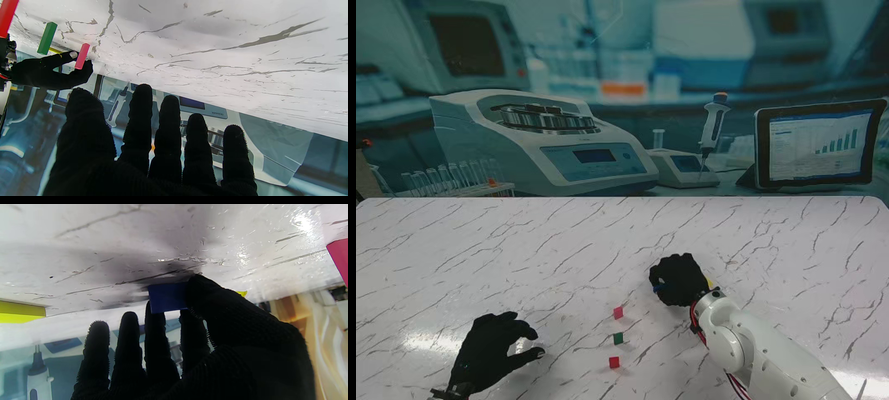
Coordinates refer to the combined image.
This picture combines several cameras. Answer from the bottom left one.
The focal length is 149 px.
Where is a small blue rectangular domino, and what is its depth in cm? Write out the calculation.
Location: (167, 296)
Edge pixels: (166, 283), (170, 311)
Span in the image = sqrt((170 - 166)^2 + (311 - 283)^2) = 28 px
Physical span ≈ 2.0 cm
Distance from the camera = focal length * physical span / span in the image = 149 * 2.0 / 28 = 10.6 cm
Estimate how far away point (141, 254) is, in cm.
6.3
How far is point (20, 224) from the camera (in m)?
0.037
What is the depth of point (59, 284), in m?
0.072
